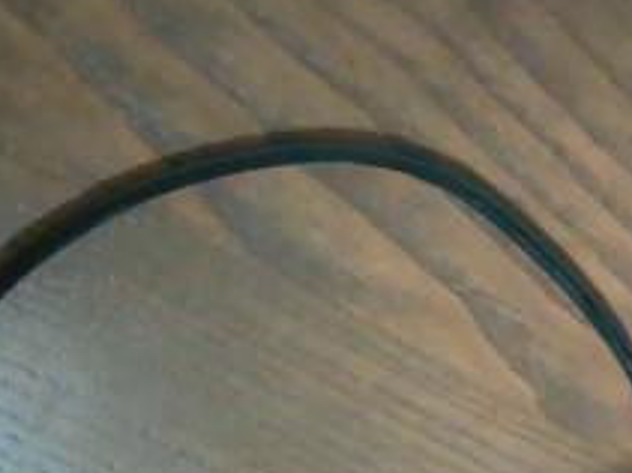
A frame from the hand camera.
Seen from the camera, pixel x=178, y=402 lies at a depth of 20 centimeters.
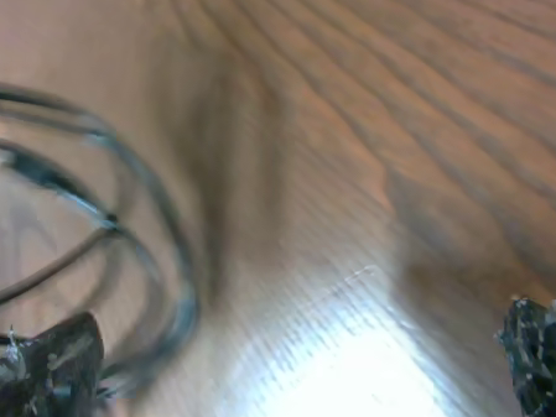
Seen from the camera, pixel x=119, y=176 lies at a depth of 27 centimeters.
